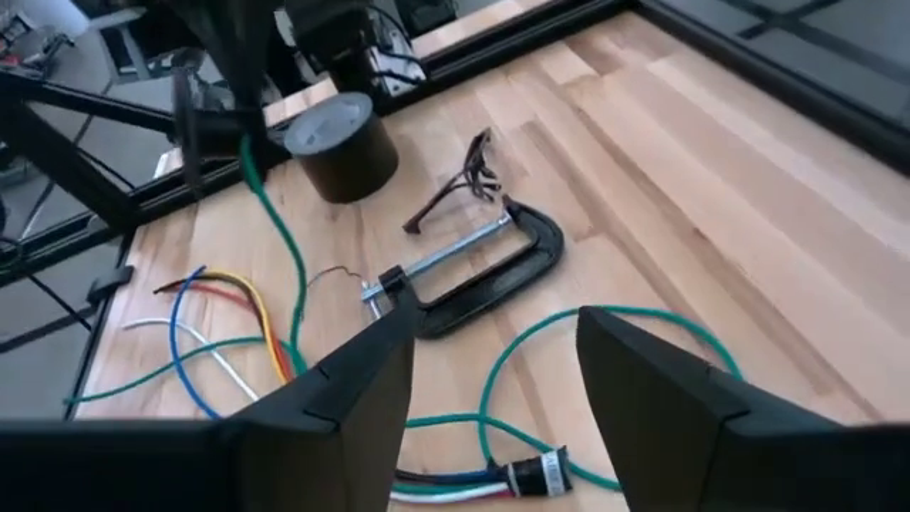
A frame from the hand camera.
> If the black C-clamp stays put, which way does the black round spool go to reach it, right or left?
right
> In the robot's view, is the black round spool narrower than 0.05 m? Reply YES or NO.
NO
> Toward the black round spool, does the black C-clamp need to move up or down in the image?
up
